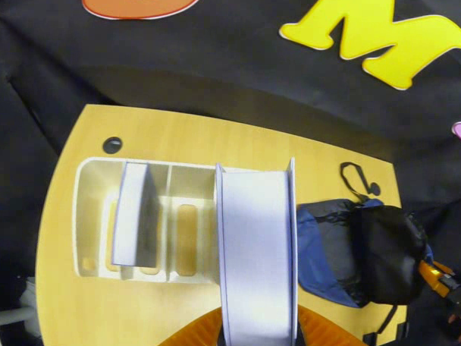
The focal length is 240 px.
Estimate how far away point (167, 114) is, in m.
0.577
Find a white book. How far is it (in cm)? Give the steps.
Pixel: (255, 193)
Edge pixels: (221, 288), (297, 285)
Size in pixels = √((297 − 221)² + (288 − 285)²) = 76 px
Real size ≈ 3.8 cm
Distance from the camera = focal length × real size / size in pixels = 240 × 3.8 / 76 = 12.0 cm
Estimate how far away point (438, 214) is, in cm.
79.9
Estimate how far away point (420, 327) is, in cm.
77.5
